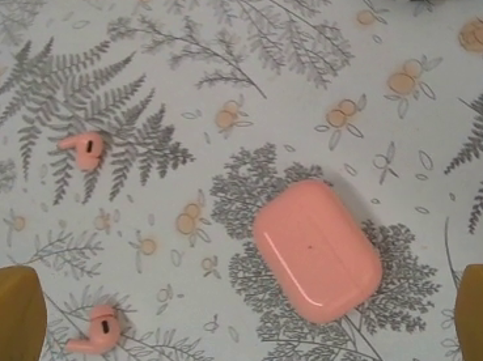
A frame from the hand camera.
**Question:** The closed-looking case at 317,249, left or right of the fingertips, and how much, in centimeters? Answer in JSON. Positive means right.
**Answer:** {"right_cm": 3.0}

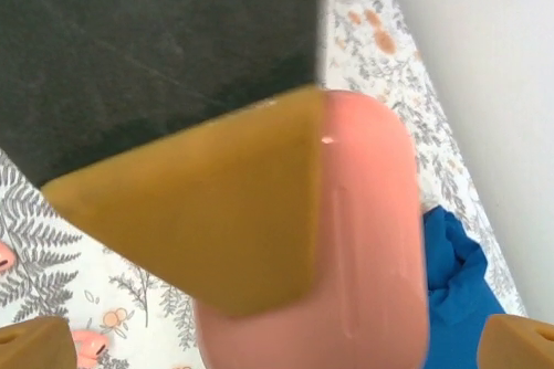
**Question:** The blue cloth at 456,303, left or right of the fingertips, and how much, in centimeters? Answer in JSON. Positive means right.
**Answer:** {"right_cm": 17.1}

